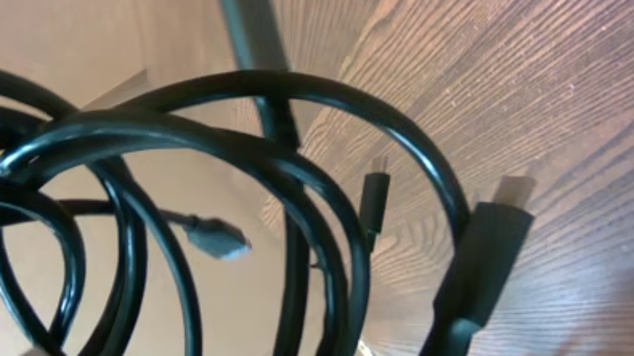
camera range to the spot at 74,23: 77.5 cm
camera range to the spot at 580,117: 34.4 cm
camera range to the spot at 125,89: 107.0 cm
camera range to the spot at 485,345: 62.7 cm
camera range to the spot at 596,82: 32.2 cm
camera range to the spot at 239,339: 100.4 cm
